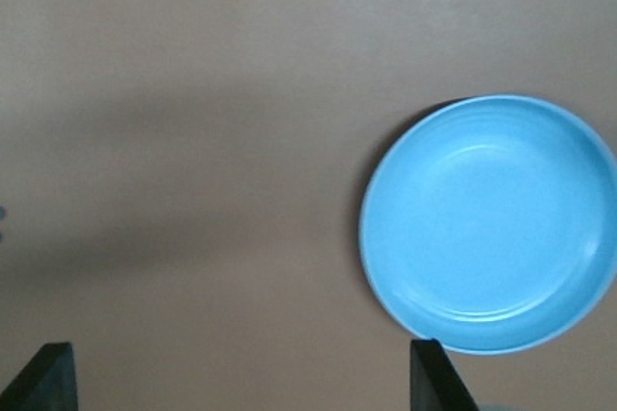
How far sideways must you move the gripper to be aligned with the blue plate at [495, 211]?
Answer: 7.0 inches to the right
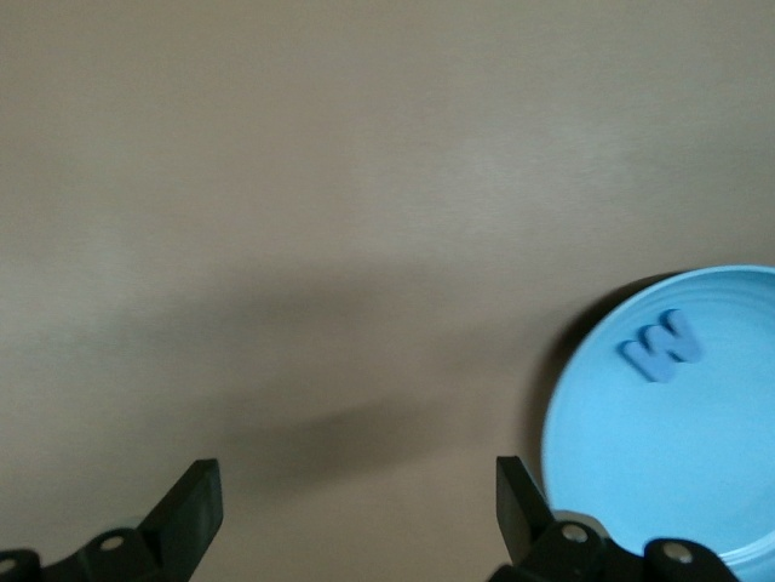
How far sideways must you move the gripper to be aligned with the blue plate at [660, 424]?
Answer: 6.6 inches to the right
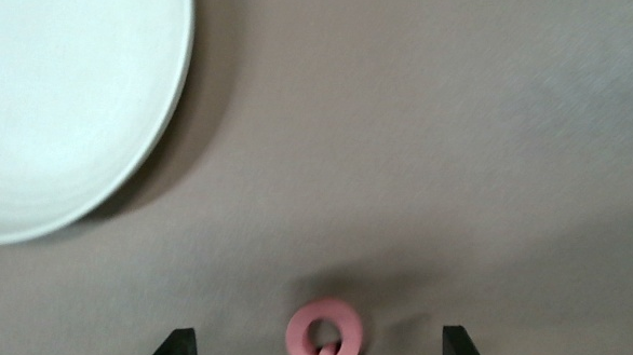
How far sideways must you move the gripper to be aligned with the cream plate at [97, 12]?
Answer: 4.5 inches to the left
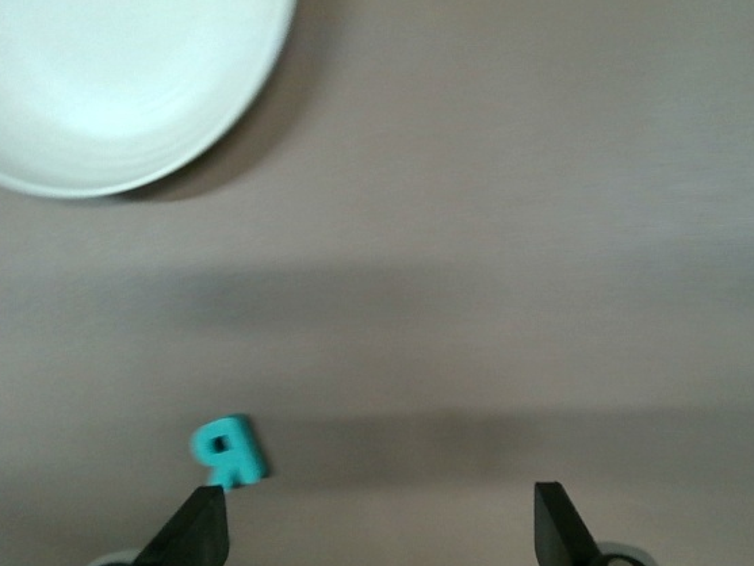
How far sideways must you move the gripper to be aligned with the cream plate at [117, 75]?
Answer: 5.1 inches to the left
